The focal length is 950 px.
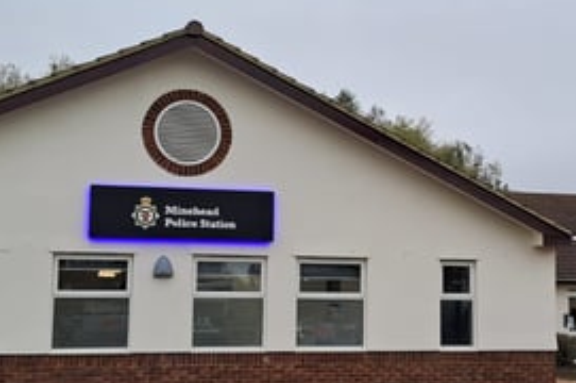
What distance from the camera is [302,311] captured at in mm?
15657

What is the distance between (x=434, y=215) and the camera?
1617cm

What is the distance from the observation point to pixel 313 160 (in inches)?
627

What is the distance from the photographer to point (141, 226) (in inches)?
594

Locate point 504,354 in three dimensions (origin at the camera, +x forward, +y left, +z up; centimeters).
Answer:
(1607, -372, -279)

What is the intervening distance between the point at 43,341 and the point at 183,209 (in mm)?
2884

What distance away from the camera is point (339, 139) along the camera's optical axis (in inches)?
633

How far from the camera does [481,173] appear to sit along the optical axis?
46.8 meters

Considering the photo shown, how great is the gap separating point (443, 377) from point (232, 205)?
4561mm

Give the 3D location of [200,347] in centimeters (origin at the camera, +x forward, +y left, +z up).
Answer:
(1519, 136, -247)

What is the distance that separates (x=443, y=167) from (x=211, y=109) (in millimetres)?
3976

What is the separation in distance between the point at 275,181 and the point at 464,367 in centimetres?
448

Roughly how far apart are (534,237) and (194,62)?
257 inches

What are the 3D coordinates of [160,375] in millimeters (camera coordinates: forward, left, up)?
(14959, 1960, -2857)

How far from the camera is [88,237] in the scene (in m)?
15.0

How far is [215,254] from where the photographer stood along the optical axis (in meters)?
15.4

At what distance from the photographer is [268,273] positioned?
1551cm

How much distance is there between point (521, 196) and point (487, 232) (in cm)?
1982
